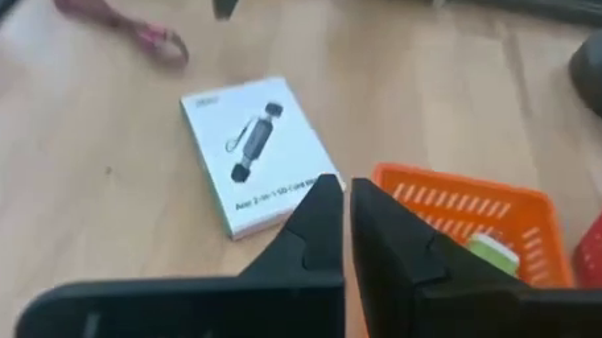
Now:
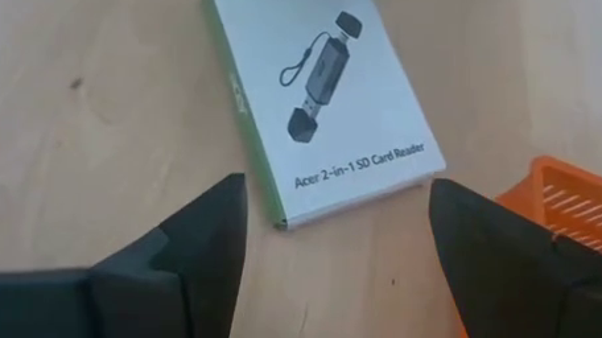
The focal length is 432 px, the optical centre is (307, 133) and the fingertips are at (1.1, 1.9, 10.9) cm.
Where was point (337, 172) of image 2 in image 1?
[264, 198]
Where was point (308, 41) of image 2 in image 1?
[245, 123]
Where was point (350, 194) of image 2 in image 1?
[273, 210]
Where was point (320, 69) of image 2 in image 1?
[252, 138]
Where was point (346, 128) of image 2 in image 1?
[270, 171]
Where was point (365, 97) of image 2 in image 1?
[283, 151]
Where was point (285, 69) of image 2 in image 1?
[229, 141]
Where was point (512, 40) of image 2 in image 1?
[412, 99]
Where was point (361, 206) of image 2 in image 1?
[282, 217]
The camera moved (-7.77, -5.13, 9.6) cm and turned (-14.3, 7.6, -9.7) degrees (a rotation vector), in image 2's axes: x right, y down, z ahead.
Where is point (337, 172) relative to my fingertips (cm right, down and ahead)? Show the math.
Same point in image 1: (264, 198)
Lens distortion: small
Corrected for the turn = (264, 198) rotated by (14.3, -7.6, 9.7) degrees = (204, 77)
Shift in x = 204 − 337 = -133 px
Pixels from centre = 204 − 307 = -103 px
Depth = (focal length × move right − pixels from centre × move ahead) / shift = (432 × (-7.77) − (-103) × 9.6) / (-133) = (-3356.64 − (-988.8)) / (-133) = -2367.84 / (-133) = 17.8 cm
Right of the camera = (x − centre x) × depth / focal length = (337 − 307) × 17.8 / 432 = 1.2 cm
Down from the camera = (y − centre y) × depth / focal length = (172 − 133) × 17.8 / 432 = 1.6 cm
From the fingertips = (right, down, depth) − fingertips = (1.2, 1.6, 17.8) − (1.1, 1.9, 10.9) = (0.1, -0.3, 6.9) cm
Between the fingers? no
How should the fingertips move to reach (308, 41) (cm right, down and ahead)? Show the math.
Same point in image 1: (245, 123)
Lens distortion: small
Corrected for the turn = (245, 123) rotated by (14.3, -7.6, 9.7) degrees = (193, -6)
Shift in x = 193 − 308 = -115 px
Pixels from centre = 193 − 307 = -114 px
Depth = (focal length × move right − pixels from centre × move ahead) / shift = (432 × (-7.77) − (-114) × 9.6) / (-115) = (-3356.64 − (-1094.4)) / (-115) = -2262.24 / (-115) = 19.7 cm
Right of the camera = (x − centre x) × depth / focal length = (308 − 307) × 19.7 / 432 = 0.0 cm
Down from the camera = (y − centre y) × depth / focal length = (41 − 133) × 19.7 / 432 = -4.2 cm
From the fingertips = (right, down, depth) − fingertips = (0.0, -4.2, 19.7) − (1.1, 1.9, 10.9) = (-1.1, -6.1, 8.8) cm
Between the fingers? no
